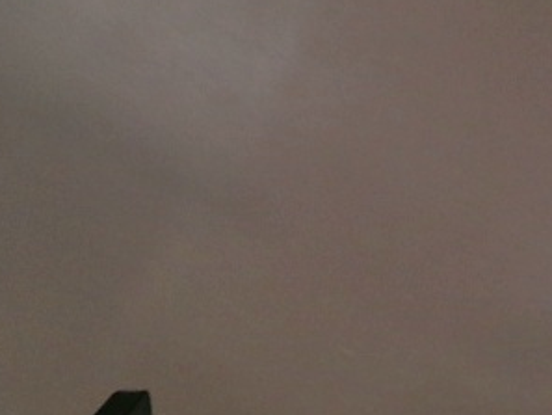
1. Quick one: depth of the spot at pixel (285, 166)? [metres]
0.465 m
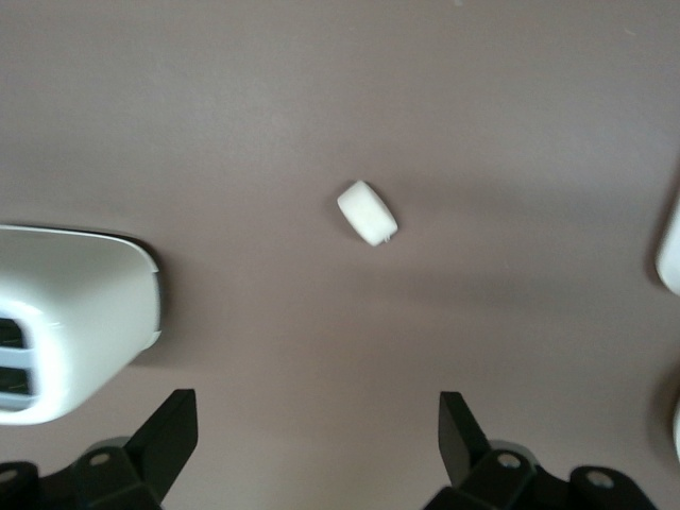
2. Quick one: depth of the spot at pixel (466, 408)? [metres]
0.130 m
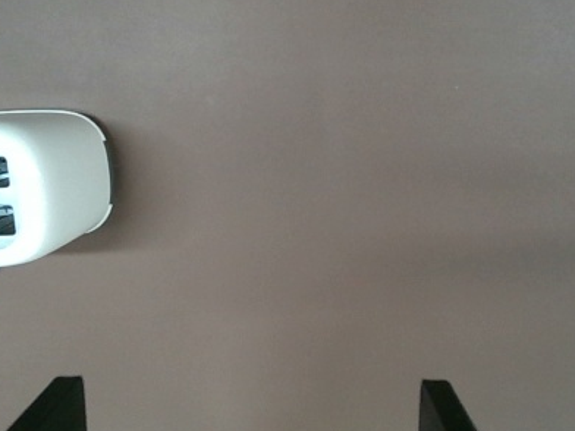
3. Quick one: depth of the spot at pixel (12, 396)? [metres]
0.685 m
